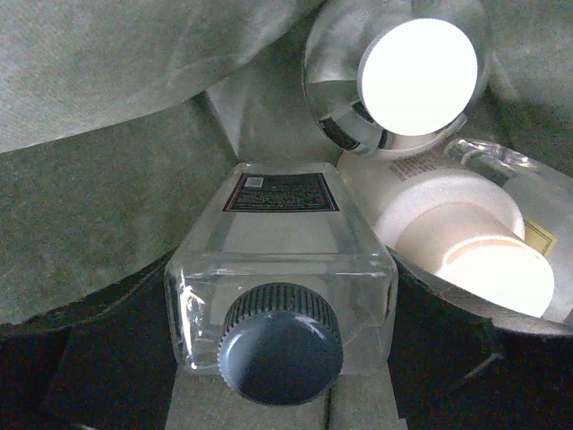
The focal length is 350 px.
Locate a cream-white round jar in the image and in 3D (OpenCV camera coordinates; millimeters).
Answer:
(457,233), at (60, 6, 122)

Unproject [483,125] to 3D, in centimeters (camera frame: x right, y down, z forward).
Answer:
(12.4, -5.7, 21.8)

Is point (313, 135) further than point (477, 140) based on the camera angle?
Yes

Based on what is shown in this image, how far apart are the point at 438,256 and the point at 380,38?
0.241ft

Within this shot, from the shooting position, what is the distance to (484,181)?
144mm

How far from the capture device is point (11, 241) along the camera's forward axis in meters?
0.115

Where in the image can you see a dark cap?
(281, 354)

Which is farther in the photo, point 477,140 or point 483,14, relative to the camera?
point 477,140

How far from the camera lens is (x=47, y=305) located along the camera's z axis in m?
0.121

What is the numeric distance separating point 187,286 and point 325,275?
0.031m

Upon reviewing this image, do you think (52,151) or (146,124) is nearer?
(52,151)

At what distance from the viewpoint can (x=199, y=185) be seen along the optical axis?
210 millimetres

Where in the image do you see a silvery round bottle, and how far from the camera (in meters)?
(402, 76), 0.093 meters

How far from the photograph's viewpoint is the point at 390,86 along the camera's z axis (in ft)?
0.310

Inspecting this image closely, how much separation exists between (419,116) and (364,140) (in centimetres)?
5.2

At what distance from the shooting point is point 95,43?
0.096 m

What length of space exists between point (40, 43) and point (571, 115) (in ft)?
0.655

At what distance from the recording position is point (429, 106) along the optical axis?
0.311ft

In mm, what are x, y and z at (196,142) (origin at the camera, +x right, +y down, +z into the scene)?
(-56, -46, 219)

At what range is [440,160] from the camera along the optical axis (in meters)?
0.152
